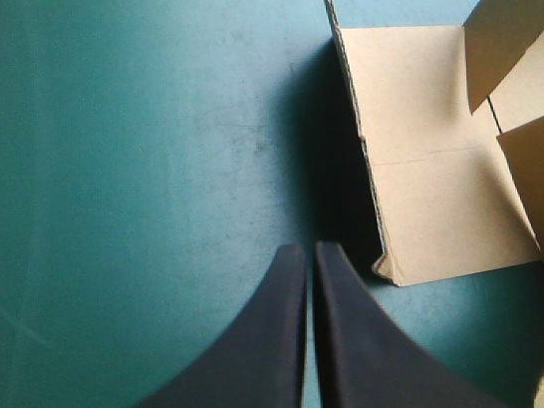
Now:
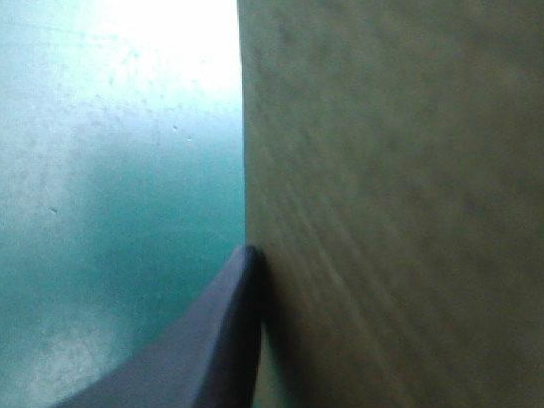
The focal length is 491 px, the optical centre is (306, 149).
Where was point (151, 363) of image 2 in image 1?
on the gripper
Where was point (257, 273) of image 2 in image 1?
on the gripper
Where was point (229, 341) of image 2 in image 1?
on the gripper
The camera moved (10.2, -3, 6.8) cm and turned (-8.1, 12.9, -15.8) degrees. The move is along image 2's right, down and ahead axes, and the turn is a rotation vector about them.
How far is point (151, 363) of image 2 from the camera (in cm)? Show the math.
In image 1: it moves with the camera, so can't triangulate
Depth by eye ≈ 7.0 cm
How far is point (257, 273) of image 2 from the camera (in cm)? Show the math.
In image 1: it moves with the camera, so can't triangulate
Depth by eye ≈ 10.5 cm
